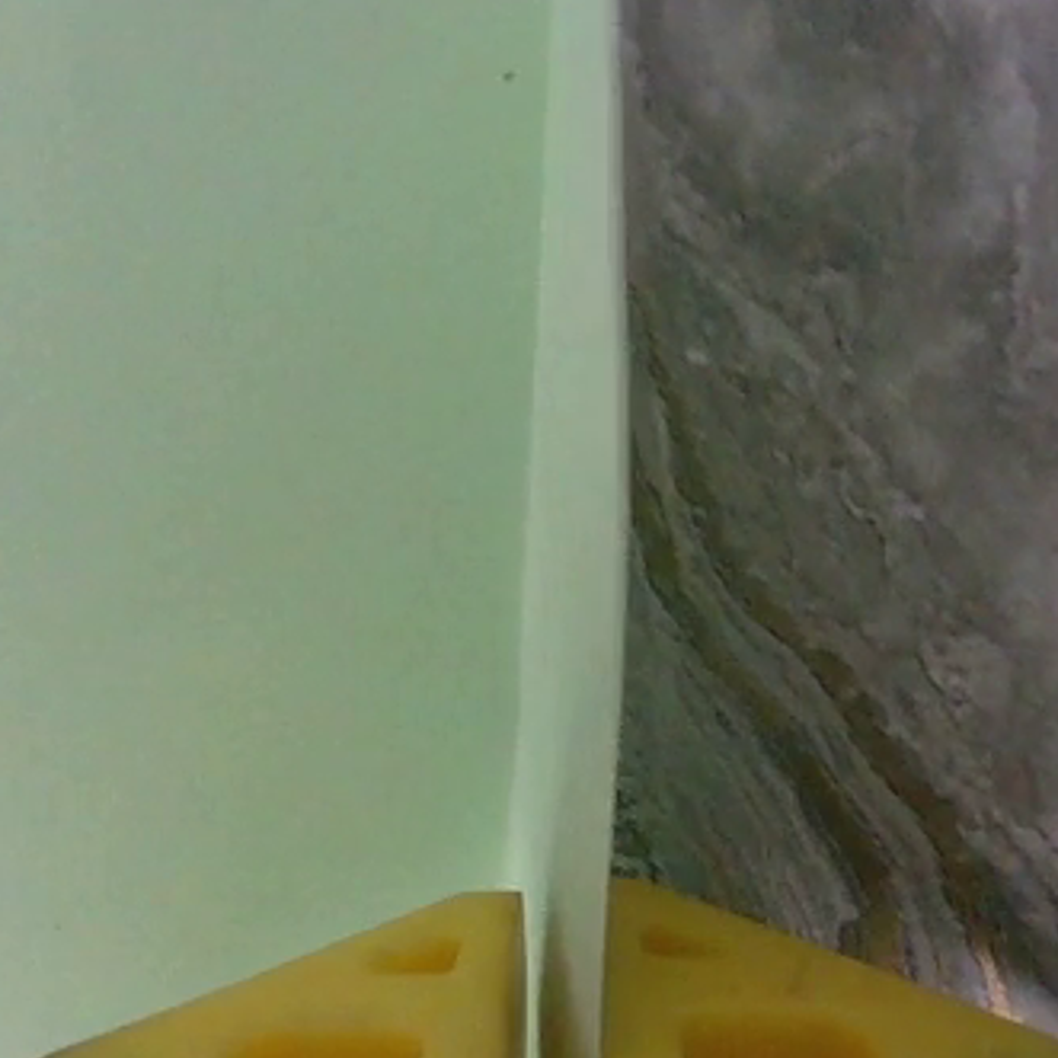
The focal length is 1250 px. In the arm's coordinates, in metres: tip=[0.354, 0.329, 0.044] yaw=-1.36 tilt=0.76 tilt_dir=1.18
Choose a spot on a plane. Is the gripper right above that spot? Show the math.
Plane: pixel (151, 407)
Going straight down, the gripper lands at: (713, 853)
Error right in the image: about -0.075 m
Error up in the image: about 0.042 m
Image right, in the arm's axes = (cos(yaw), sin(yaw)) = (cos(-1.36), sin(-1.36)) = (0.209, -0.978)
Image up, in the arm's axes = (-sin(yaw), cos(yaw)) = (0.978, 0.209)
Move = error right * image right + error up * image up = -0.075 * (0.209, -0.978) + 0.042 * (0.978, 0.209) = (0.025, 0.082) m
New position = tip + move = (0.354, 0.329) + (0.025, 0.082) = (0.379, 0.411) m
Distance to move = sqrt(0.025^2 + 0.082^2) = 0.086 m
Lined up (within 0.02 m)? 0.086 >= 0.02, so no
